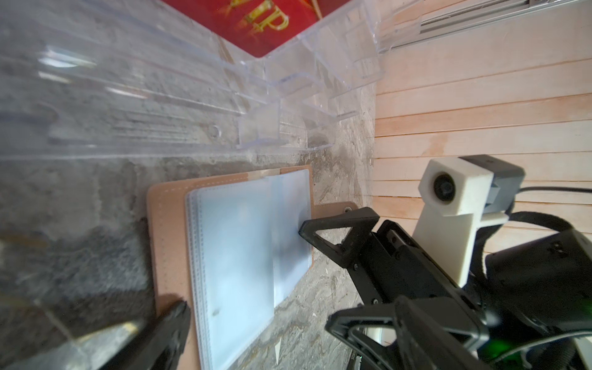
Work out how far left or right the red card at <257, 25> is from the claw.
Left by 13 millimeters.

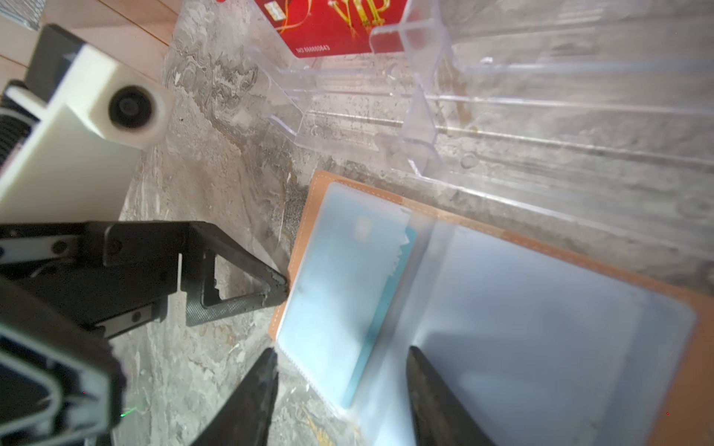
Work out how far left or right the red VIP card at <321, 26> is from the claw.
Left by 12 millimeters.

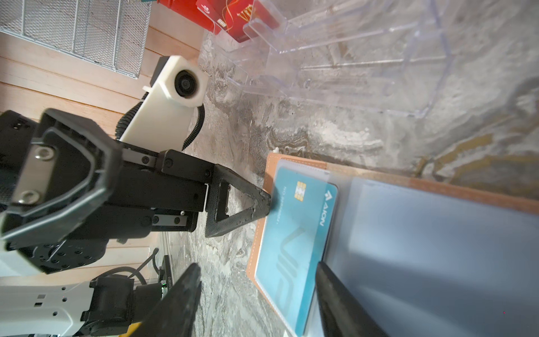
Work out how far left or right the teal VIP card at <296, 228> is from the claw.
Right by 24 millimeters.

